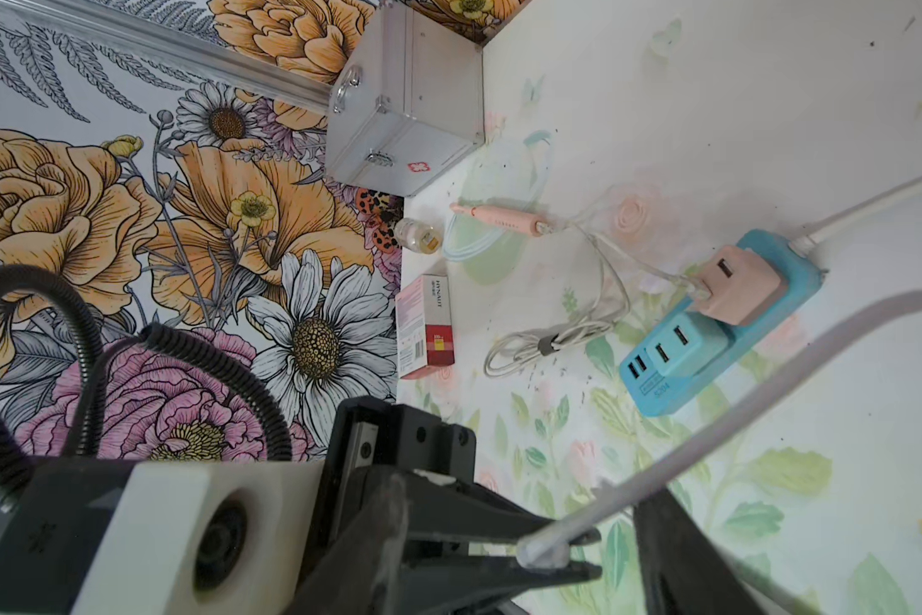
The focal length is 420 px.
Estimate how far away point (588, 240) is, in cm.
45.5
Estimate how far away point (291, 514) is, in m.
0.140
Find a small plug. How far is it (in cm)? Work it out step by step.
Pixel: (739, 277)
Opposite edges: (708, 262), (759, 315)
Apparent size = √((759 − 708)² + (315 − 262)²) = 74 px
Actual size ≈ 4.9 cm
Distance = focal length × actual size / apparent size = 420 × 4.9 / 74 = 27.8 cm
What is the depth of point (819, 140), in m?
0.298
